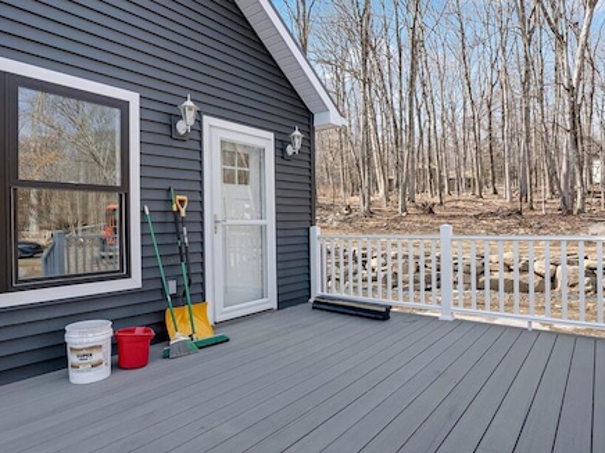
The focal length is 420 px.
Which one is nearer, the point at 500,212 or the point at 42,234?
the point at 42,234

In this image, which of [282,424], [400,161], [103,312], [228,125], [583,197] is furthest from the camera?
[400,161]

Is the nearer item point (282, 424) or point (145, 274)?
point (282, 424)

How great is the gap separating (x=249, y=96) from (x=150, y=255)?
7.27 feet

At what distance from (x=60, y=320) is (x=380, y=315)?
2961 mm

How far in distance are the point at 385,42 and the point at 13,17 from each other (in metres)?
13.5

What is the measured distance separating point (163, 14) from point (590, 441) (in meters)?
4.48

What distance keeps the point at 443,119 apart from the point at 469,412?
19.2m

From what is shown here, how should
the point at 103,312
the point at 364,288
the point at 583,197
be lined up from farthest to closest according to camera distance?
the point at 583,197 → the point at 364,288 → the point at 103,312

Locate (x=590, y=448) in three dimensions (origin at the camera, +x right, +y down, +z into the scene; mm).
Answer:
(1329, 1026, 1973)

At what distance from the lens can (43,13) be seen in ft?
10.1

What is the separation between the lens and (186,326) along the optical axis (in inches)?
151

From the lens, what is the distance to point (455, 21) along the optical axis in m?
15.6

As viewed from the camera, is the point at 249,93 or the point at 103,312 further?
the point at 249,93

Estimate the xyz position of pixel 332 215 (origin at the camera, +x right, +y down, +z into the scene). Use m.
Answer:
(1.01, -0.38, 14.49)

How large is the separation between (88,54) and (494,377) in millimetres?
3858

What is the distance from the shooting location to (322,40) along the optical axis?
1420 cm

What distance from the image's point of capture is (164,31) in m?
3.97

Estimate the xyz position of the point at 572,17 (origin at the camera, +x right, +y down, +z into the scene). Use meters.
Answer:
(8.10, -6.29, 12.89)

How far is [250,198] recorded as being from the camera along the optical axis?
16.1 ft

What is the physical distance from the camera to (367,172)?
13.8 meters

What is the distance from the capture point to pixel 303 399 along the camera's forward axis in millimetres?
2520

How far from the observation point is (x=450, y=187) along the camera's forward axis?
2409cm
